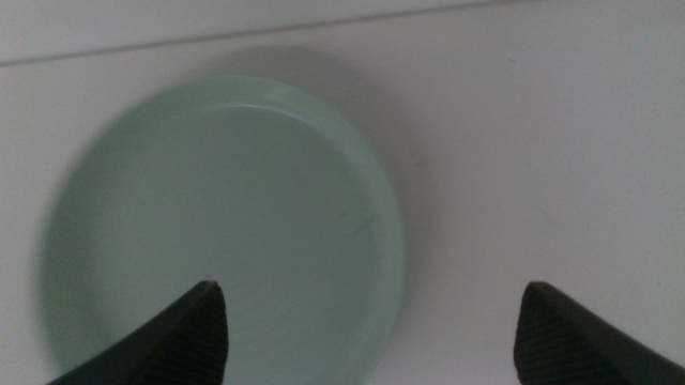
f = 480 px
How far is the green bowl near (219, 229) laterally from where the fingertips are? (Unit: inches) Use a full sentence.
Centering the tool tip on the green bowl near (219, 229) calls for a sideways translation of 2.9 inches left.
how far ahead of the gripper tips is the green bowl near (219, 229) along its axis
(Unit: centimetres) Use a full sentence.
For the fingertips to be even with the green bowl near (219, 229), the arm must advance 13.7 centimetres.
